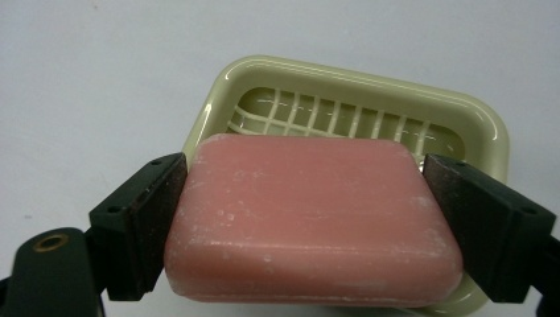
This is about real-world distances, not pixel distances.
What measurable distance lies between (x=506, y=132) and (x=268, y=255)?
0.102 m

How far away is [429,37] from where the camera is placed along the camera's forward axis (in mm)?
165

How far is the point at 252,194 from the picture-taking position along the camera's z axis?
0.252 ft

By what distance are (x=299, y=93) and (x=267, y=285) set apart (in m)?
0.094

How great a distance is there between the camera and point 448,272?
6.6 cm

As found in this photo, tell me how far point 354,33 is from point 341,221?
13.9cm

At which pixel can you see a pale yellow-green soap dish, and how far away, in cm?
(357, 99), 12.8 cm

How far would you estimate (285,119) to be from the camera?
140 mm

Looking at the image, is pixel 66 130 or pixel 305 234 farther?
pixel 66 130

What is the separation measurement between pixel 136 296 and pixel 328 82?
10.5 centimetres

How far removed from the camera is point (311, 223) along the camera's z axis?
2.78 inches

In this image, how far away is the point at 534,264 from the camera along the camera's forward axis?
0.208ft

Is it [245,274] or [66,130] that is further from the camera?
[66,130]

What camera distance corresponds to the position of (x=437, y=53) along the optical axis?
0.526ft

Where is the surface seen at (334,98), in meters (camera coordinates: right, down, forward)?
(0.025, -0.028, 0.132)

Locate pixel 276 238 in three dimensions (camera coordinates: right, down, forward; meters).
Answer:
(-0.001, 0.019, 0.068)

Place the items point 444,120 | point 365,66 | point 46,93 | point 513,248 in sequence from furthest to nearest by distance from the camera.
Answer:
1. point 46,93
2. point 365,66
3. point 444,120
4. point 513,248

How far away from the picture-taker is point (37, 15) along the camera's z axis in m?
0.217
